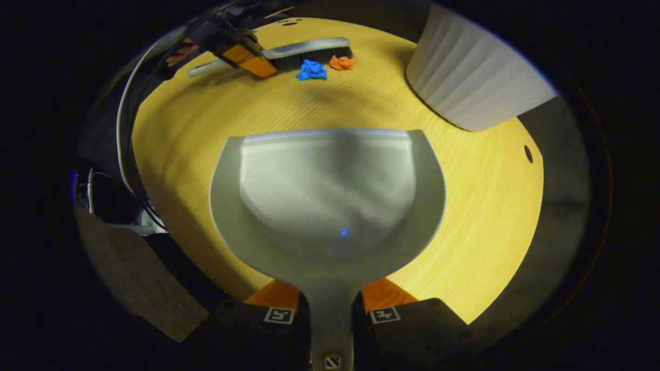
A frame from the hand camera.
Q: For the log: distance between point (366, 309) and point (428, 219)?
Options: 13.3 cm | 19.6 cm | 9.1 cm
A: 9.1 cm
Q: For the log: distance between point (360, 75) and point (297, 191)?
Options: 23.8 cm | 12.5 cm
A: 23.8 cm
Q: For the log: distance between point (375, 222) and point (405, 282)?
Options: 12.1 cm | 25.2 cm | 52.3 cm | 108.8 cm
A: 12.1 cm
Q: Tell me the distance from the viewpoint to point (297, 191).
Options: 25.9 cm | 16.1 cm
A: 16.1 cm
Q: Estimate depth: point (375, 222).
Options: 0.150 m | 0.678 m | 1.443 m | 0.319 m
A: 0.150 m
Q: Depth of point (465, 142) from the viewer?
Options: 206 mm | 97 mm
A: 206 mm
